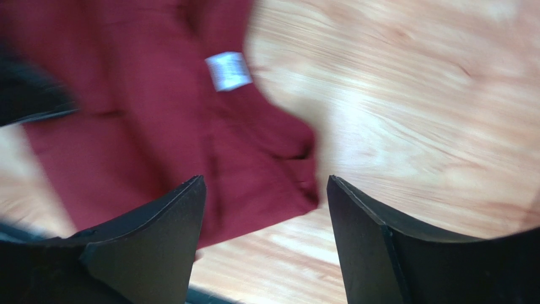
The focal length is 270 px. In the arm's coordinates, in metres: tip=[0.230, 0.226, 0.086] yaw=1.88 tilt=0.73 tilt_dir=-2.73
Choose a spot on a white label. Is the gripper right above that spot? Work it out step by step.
White label: at (227, 70)
Spot straight below the gripper: (275, 158)
Gap right in the picture ~ -0.036 m
Gap up in the picture ~ 0.069 m
Picture right, in the arm's axes = (cos(yaw), sin(yaw)) = (cos(1.88), sin(1.88)) = (-0.304, 0.953)
Picture up, in the arm's axes = (-sin(yaw), cos(yaw)) = (-0.953, -0.304)
Move = gap right * picture right + gap up * picture up = -0.036 * (-0.304, 0.953) + 0.069 * (-0.953, -0.304) = (-0.055, -0.055) m
Target = tip + move = (0.230, 0.226) + (-0.055, -0.055) = (0.175, 0.171) m
Length of the move = sqrt((-0.055)**2 + (-0.055)**2) = 0.078 m
Lined up (within 0.02 m)? 0.078 >= 0.02, so no
